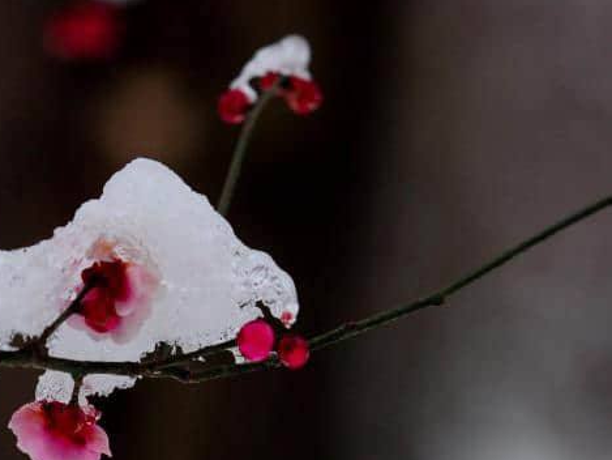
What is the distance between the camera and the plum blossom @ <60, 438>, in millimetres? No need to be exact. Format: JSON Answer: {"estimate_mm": 223}
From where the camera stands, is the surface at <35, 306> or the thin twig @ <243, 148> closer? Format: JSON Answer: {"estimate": "surface at <35, 306>"}
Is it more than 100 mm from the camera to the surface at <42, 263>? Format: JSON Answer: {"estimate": true}
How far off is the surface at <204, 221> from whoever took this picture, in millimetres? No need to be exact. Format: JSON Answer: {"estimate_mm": 217}
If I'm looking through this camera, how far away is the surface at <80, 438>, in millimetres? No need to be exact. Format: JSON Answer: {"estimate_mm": 224}
